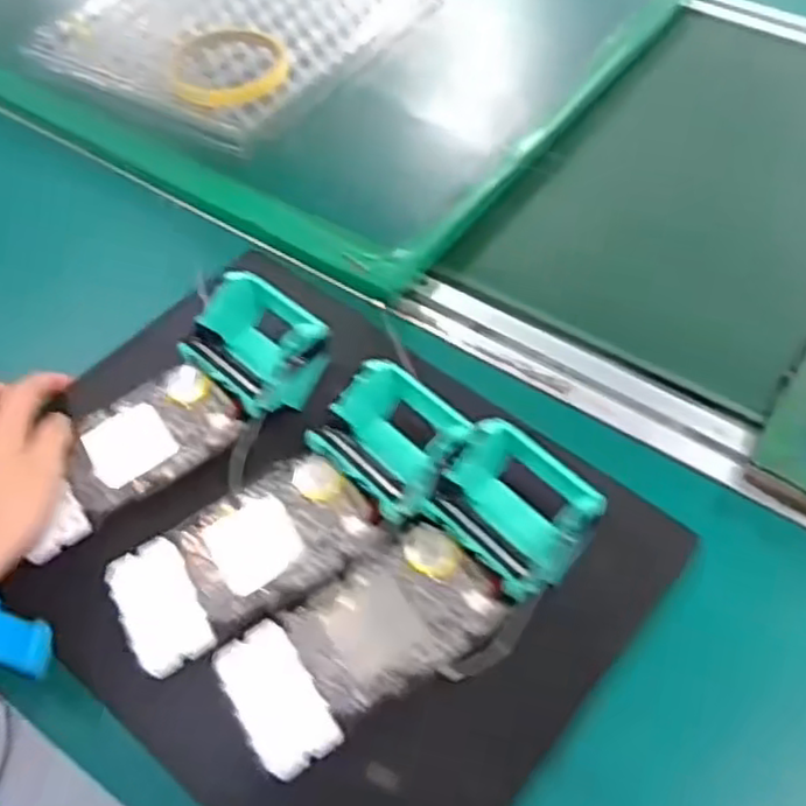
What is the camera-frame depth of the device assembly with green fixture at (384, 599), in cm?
37.7
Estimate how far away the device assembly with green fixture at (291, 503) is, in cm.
40.7
